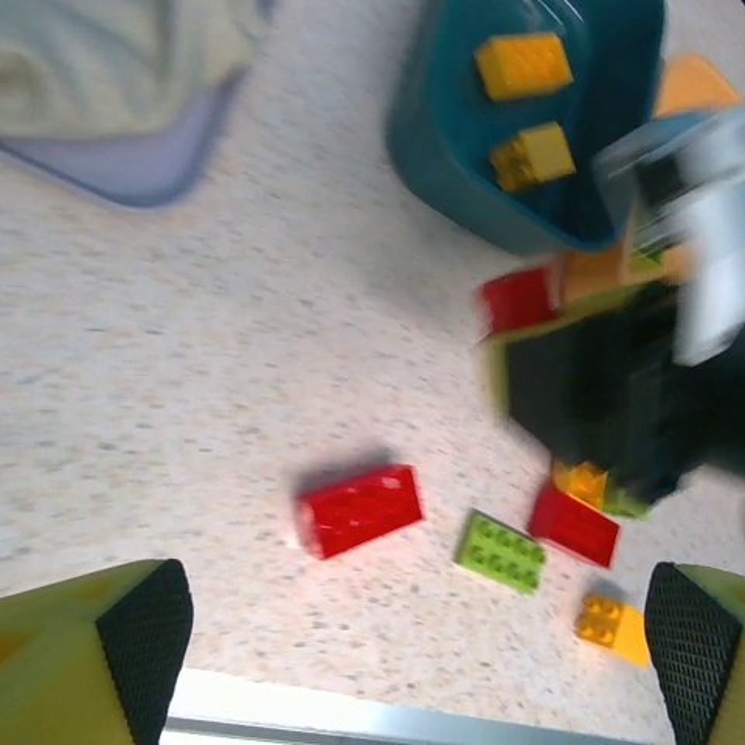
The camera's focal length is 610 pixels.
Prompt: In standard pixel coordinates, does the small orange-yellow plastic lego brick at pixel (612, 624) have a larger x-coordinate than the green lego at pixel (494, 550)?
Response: yes

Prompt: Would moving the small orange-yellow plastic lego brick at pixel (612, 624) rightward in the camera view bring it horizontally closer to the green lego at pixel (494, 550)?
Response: no

